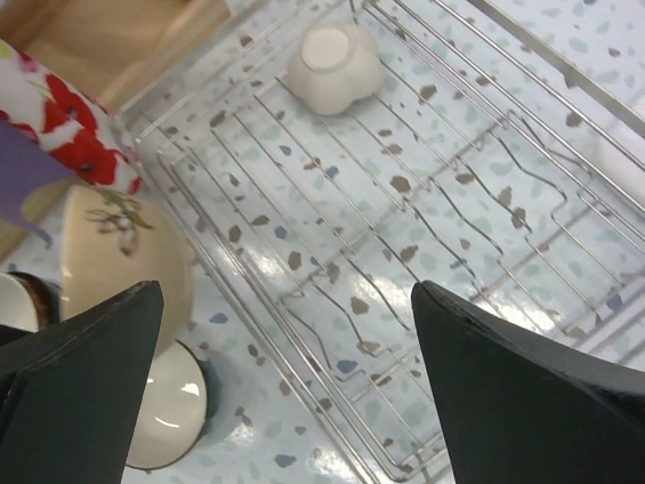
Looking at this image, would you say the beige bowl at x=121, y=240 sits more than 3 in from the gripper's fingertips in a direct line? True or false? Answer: True.
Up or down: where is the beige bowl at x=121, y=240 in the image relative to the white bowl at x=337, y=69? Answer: Down.
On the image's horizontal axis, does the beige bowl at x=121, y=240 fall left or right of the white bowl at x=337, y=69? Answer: Left.
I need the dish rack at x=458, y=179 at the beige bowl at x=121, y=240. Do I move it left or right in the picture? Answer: Left.
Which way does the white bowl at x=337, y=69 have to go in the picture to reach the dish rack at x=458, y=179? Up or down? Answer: Down.
